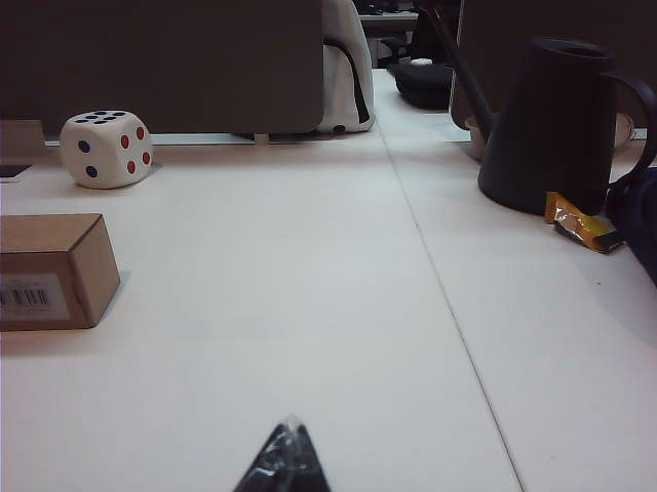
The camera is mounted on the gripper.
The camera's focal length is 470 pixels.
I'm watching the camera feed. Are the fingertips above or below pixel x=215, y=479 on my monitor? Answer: above
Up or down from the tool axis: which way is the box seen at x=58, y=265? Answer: down
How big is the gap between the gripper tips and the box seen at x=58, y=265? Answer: 29.7 cm
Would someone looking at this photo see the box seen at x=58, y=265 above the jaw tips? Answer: yes
